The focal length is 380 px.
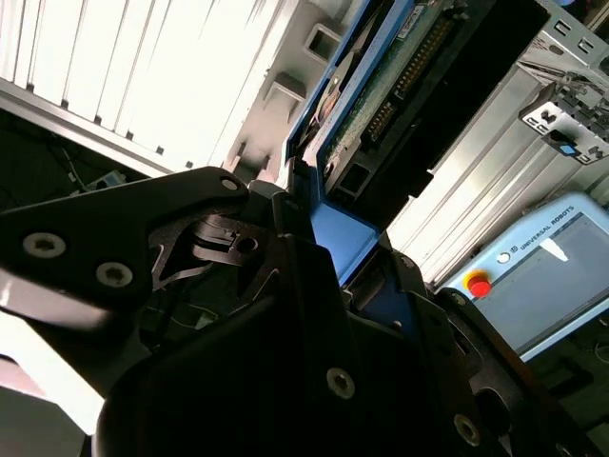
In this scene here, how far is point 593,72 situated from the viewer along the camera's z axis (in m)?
0.26

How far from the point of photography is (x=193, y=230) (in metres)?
0.10

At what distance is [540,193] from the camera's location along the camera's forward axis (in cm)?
50.2

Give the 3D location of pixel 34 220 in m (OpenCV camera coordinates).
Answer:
(-0.050, -0.001, 0.069)

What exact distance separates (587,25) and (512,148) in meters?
0.14

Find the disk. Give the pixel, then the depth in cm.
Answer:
[400,85], 11.7 cm

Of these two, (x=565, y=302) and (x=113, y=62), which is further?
(x=565, y=302)

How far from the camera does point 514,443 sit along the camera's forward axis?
0.09 metres

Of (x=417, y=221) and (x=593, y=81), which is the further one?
(x=417, y=221)

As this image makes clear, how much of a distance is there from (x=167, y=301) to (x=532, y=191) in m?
1.53

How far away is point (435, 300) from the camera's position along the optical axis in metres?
0.12

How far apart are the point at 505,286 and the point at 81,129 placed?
61.1 cm

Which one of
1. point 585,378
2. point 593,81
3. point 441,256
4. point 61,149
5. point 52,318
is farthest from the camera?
point 585,378

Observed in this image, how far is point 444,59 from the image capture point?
10.9cm

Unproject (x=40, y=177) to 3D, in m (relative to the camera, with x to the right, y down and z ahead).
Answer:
(-0.988, -0.184, 1.401)

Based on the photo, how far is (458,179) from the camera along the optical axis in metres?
0.49

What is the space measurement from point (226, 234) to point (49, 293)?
52 millimetres

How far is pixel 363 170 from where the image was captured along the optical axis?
4.97 inches
